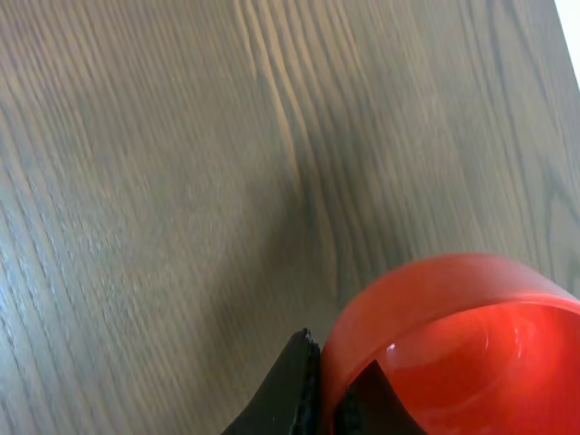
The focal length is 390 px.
I want to know how far the surface at <280, 52> is from the camera. Roughly is fine. Tell me briefly.
Depth: 24 centimeters.
Where along the depth axis is the surface at <42, 116>, counting from the camera? Roughly is fine. Tell me briefly.
18 centimeters from the camera.
Where along the depth axis is the surface at <115, 68>, counting from the camera? Roughly is fine. Tell me briefly.
Roughly 20 centimeters from the viewpoint.
I want the one farther from the camera, the surface at <467, 207> or the surface at <28, 116>. Answer in a sentence.
The surface at <467, 207> is the farther one.
How far away from the viewer does the surface at <510, 207> sit? Roughly is fine. Answer in a sentence.
I'd estimate 32 centimeters.
